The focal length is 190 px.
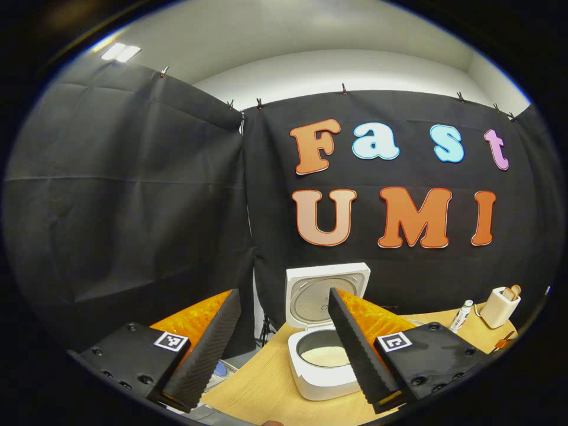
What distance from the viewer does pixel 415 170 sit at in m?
0.691

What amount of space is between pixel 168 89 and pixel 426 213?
1320 mm

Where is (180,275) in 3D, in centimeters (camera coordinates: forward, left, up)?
(59.4, 38.6, -26.4)

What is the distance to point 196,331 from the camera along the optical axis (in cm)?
8.0

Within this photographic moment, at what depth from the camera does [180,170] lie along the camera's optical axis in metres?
0.659

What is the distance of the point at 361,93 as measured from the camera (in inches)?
30.59

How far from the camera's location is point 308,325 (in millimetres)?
449

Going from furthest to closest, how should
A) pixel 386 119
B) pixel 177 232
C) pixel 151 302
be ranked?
1. pixel 386 119
2. pixel 177 232
3. pixel 151 302

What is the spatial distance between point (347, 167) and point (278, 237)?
521 millimetres

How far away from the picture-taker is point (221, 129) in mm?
892

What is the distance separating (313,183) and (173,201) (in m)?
0.624

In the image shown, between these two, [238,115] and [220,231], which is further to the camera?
[238,115]

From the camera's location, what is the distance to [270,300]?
1034 millimetres

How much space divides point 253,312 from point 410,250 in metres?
0.992

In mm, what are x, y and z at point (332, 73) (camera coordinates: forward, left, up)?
(888, -323, 1050)

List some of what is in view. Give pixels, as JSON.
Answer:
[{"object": "rice cooker", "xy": [322, 361]}]

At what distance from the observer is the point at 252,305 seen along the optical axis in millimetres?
1019

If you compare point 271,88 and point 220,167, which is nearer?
point 220,167
